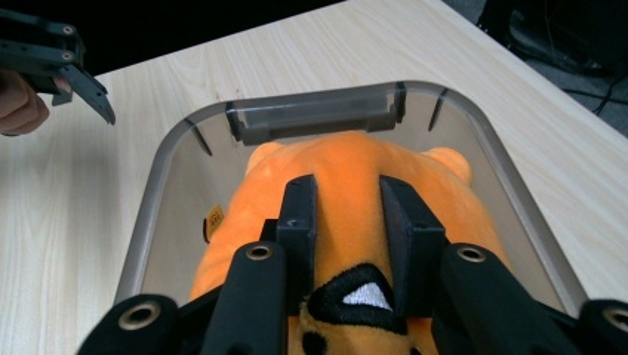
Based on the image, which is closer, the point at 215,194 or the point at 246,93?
the point at 215,194

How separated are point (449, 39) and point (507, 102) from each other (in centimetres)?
12.4

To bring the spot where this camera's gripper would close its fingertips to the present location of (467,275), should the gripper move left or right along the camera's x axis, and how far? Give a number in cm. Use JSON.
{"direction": "right", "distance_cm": 2.0}

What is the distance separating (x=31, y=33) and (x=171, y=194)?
176 millimetres

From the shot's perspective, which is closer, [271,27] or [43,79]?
[43,79]

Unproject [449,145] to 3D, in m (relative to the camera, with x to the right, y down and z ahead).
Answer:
(0.075, -0.018, 0.178)

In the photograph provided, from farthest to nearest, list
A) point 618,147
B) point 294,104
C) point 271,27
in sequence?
point 271,27, point 618,147, point 294,104

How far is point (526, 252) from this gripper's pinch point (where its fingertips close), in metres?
0.078

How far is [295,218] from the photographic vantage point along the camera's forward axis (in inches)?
2.89

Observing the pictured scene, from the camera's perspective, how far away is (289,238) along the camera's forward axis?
0.230 ft

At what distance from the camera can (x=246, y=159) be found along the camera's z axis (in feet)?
0.645

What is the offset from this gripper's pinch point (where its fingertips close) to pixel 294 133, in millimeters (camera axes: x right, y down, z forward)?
(-20, -32, 77)

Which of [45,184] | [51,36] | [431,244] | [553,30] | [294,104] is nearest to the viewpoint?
[431,244]

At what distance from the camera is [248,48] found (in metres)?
0.427

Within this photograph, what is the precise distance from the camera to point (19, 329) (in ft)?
0.799

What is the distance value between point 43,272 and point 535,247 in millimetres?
348

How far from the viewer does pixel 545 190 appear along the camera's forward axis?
0.276m

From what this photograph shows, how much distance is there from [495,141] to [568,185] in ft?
0.614

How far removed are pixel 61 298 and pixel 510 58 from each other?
0.509 meters

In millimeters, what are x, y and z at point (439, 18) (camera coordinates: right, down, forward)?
(171, -217, 436)

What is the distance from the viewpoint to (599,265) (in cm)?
23.8

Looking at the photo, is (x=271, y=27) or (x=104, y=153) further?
(x=271, y=27)

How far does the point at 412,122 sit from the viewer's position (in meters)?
0.186

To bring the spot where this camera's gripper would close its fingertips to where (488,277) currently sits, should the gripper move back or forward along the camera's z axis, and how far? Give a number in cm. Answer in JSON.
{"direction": "back", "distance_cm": 5.3}

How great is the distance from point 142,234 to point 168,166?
0.036 meters

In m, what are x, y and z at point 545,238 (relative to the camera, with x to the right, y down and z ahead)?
(0.088, 0.024, 0.122)

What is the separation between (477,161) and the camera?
15.5cm
